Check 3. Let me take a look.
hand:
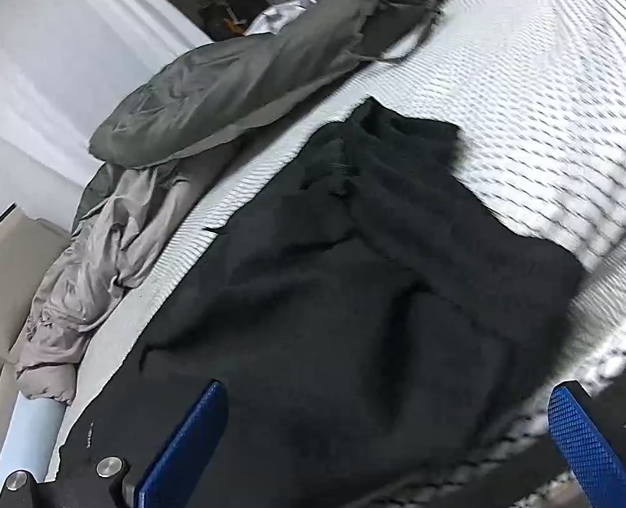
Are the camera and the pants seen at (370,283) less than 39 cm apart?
Yes.
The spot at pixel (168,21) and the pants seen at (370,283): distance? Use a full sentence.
Going straight from the spot at pixel (168,21) to the pants seen at (370,283) covers 234.3 cm.
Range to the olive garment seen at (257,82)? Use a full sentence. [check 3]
The olive garment seen at (257,82) appears at a camera distance of 67.5 cm.
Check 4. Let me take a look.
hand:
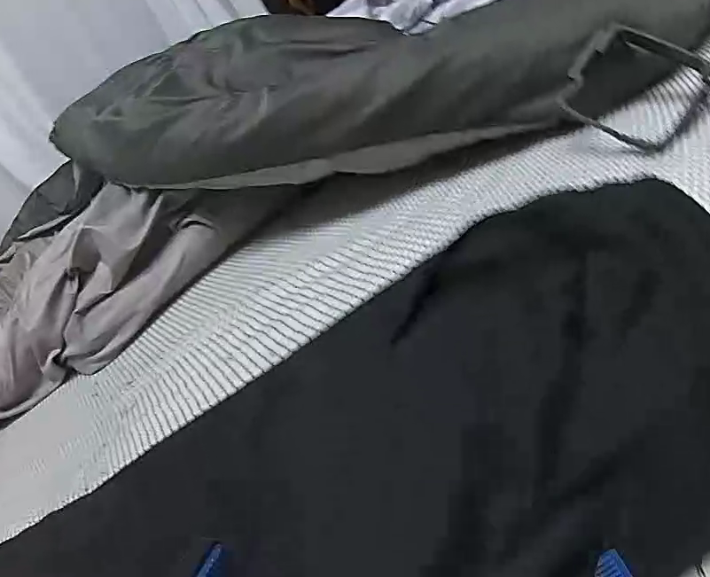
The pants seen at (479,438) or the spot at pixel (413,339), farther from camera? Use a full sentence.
From the camera's viewpoint, the farther of the pants seen at (479,438) and the spot at pixel (413,339) is the spot at pixel (413,339).
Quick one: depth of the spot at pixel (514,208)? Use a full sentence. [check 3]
The camera is separated from the spot at pixel (514,208) by 19.7 cm.
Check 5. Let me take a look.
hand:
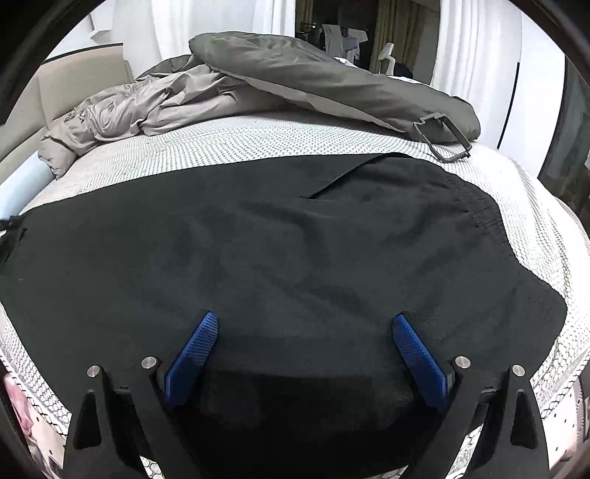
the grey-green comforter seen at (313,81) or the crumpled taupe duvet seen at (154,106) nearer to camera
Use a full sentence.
Of the grey-green comforter seen at (313,81) and the crumpled taupe duvet seen at (154,106), the lower depth value goes to the grey-green comforter.
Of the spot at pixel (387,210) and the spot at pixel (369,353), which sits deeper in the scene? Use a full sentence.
Ranking the spot at pixel (387,210) and the spot at pixel (369,353) by depth, the farther comes out as the spot at pixel (387,210).
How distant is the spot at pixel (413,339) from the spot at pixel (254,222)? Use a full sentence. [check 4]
From the spot at pixel (254,222) to the spot at pixel (413,339) it is 52.6 cm.
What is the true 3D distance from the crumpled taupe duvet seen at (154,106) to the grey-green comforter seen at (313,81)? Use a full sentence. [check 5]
The vector from the crumpled taupe duvet seen at (154,106) to the grey-green comforter seen at (313,81) has a length of 47.9 cm.
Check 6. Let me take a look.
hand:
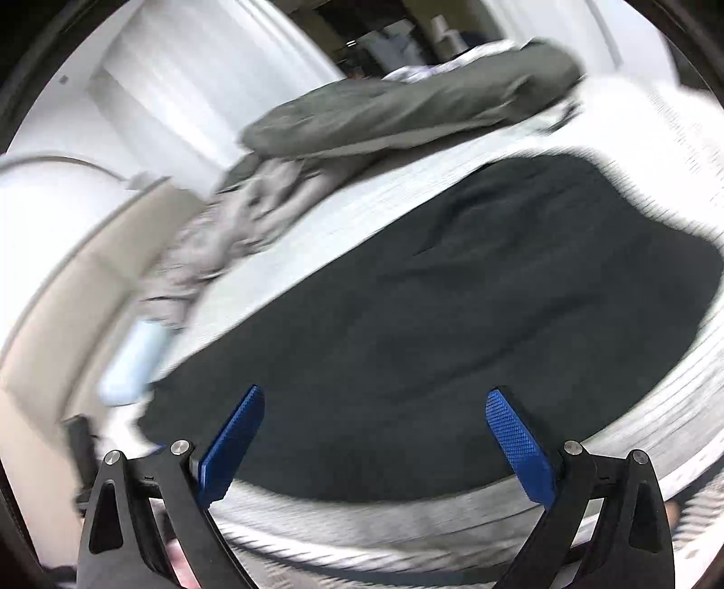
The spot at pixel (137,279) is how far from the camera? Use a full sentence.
The spot at pixel (137,279) appears at a camera distance of 121.4 cm.
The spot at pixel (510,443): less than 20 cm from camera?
Yes.
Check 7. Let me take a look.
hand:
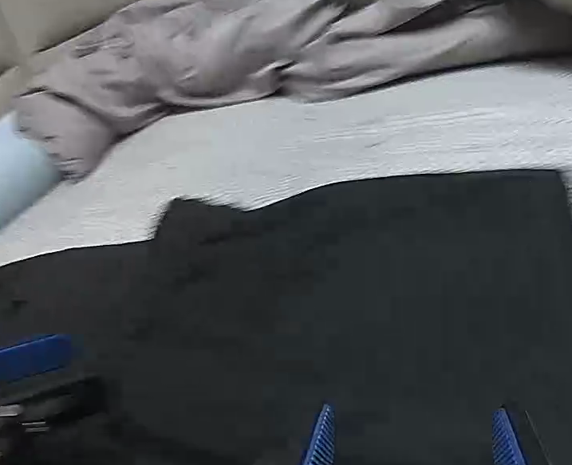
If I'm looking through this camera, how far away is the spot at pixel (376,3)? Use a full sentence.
In this image, the depth of the spot at pixel (376,3) is roughly 60.1 cm.
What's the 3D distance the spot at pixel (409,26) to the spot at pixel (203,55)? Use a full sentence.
The spot at pixel (203,55) lies at a distance from the spot at pixel (409,26) of about 34.5 cm.
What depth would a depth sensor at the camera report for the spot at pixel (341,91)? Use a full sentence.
The z-distance from the camera to the spot at pixel (341,91) is 62.0 cm.
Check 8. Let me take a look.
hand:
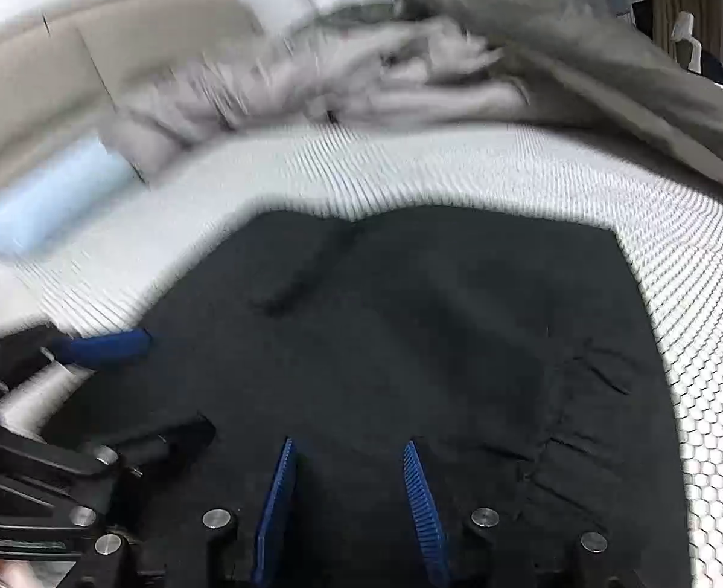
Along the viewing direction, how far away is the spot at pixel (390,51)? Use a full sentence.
The photo places the spot at pixel (390,51) at a depth of 58.5 cm.
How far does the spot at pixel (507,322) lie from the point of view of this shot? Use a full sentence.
The spot at pixel (507,322) is at a depth of 18.7 cm.
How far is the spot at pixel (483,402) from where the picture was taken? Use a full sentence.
The estimated depth of the spot at pixel (483,402) from the camera is 15.7 cm.
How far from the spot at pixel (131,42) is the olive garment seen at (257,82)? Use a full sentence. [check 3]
From the olive garment seen at (257,82) to the spot at pixel (131,42) it is 180.7 cm.
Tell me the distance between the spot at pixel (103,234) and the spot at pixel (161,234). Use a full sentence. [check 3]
The distance of the spot at pixel (103,234) from the spot at pixel (161,234) is about 20.5 cm.
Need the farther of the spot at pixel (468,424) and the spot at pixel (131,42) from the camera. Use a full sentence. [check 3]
When the spot at pixel (468,424) and the spot at pixel (131,42) are compared by camera distance, the farther is the spot at pixel (131,42).
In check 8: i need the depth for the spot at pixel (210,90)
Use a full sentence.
The estimated depth of the spot at pixel (210,90) from the camera is 72.4 cm.
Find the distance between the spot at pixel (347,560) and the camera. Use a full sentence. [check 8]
The distance from the camera to the spot at pixel (347,560) is 11.4 cm.
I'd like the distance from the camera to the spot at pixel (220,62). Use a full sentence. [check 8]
The spot at pixel (220,62) appears at a camera distance of 81.5 cm.
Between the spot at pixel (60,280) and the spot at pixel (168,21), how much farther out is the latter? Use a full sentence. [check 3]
The distance from the camera to the spot at pixel (168,21) exceeds that to the spot at pixel (60,280) by 70.3 cm.
